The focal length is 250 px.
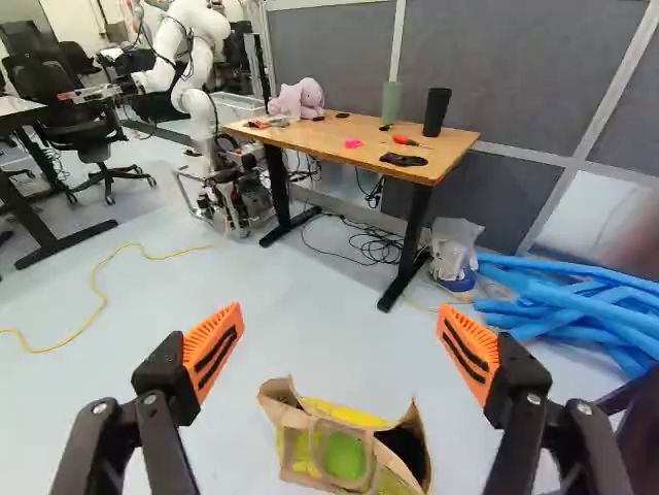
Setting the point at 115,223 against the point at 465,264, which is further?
the point at 115,223

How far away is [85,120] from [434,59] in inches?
88.95

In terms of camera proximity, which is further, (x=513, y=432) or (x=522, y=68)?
(x=522, y=68)

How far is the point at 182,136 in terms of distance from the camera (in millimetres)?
3234

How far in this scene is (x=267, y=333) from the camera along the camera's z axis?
1.122 meters

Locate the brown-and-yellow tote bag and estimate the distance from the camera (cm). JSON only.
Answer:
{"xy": [345, 458], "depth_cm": 66.9}

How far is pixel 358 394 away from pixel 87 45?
7459 mm

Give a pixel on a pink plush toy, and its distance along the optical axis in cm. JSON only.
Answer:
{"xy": [300, 100], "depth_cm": 112.0}

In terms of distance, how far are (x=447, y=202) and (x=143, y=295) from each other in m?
1.707

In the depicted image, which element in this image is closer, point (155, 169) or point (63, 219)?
point (63, 219)

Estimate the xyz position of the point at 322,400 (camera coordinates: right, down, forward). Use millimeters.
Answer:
(-58, 532, 913)

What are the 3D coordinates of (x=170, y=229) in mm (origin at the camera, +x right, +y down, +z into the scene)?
(-1192, -200, 1739)

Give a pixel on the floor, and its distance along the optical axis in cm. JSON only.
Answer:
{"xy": [258, 268], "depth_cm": 144.0}

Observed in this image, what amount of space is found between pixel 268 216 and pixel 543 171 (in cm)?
154.6

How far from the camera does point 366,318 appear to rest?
1184mm

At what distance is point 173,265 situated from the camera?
146.2 cm

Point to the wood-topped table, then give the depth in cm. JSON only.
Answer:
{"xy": [320, 144], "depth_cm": 95.1}

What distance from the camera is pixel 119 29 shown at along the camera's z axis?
13.862 ft

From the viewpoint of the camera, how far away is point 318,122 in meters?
1.198

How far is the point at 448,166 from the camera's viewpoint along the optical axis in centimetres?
81.1

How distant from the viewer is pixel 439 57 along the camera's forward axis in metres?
1.038
